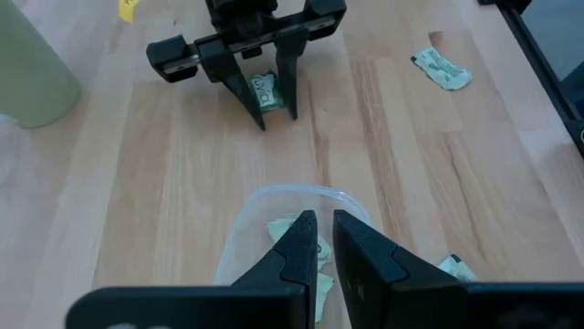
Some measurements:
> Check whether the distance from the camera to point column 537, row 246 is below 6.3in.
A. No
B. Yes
A
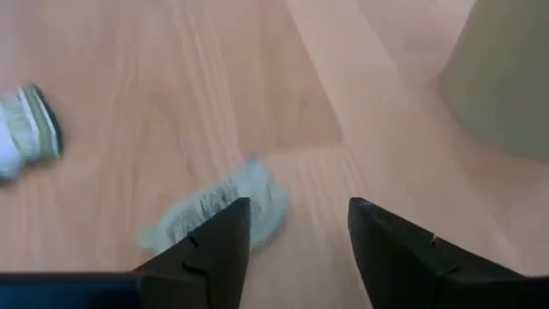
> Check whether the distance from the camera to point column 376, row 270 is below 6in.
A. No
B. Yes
B
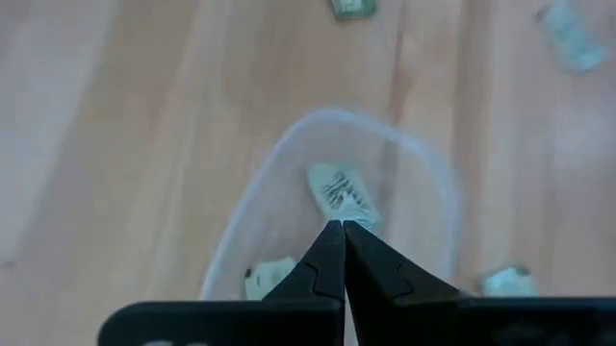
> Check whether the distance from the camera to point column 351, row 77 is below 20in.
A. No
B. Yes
B
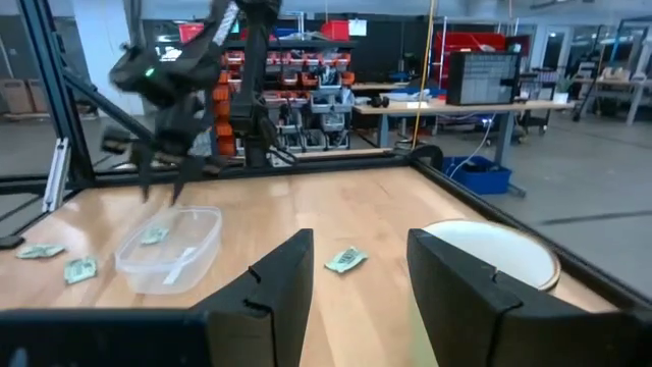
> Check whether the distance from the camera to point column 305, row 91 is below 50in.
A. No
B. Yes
A
